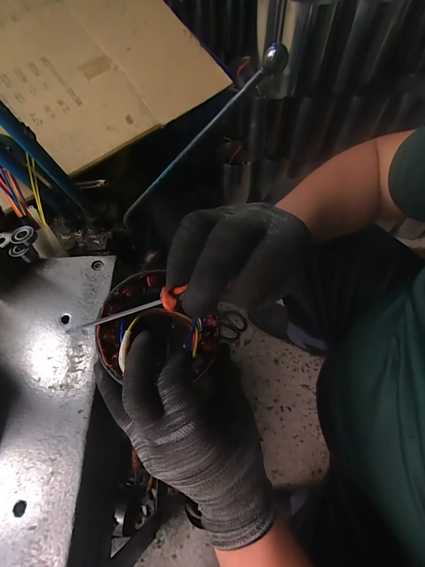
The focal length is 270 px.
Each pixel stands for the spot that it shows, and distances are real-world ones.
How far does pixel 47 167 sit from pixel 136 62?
1.900 feet

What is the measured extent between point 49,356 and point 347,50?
82.0 centimetres

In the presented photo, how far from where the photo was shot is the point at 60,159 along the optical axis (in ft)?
1.996

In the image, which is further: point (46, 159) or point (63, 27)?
point (63, 27)

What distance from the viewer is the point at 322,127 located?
73.0cm

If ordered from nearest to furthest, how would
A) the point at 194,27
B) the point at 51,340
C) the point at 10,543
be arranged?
the point at 10,543 < the point at 51,340 < the point at 194,27

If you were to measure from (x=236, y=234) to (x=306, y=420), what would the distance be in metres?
0.737

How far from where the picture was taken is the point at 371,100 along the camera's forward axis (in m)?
0.725

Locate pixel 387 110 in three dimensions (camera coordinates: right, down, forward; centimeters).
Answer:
(44.7, -44.1, 69.0)

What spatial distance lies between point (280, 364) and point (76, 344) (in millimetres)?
594

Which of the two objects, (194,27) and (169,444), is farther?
(194,27)

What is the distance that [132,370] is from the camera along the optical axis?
0.688 ft

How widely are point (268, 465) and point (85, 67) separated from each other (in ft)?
3.569

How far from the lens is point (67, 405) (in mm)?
350

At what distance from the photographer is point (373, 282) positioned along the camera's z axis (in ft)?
1.411

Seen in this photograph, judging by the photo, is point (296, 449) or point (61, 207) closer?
point (61, 207)

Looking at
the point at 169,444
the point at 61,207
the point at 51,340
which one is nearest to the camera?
the point at 169,444

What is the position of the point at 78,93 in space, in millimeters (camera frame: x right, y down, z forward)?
(-320, -455, 645)

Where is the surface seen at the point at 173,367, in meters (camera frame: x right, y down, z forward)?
(-0.031, 0.067, 0.215)

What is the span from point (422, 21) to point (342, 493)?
1025mm

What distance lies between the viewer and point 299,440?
71.1 centimetres

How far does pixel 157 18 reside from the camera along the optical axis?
70.2 centimetres

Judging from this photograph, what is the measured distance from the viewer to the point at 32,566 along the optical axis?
0.275 metres
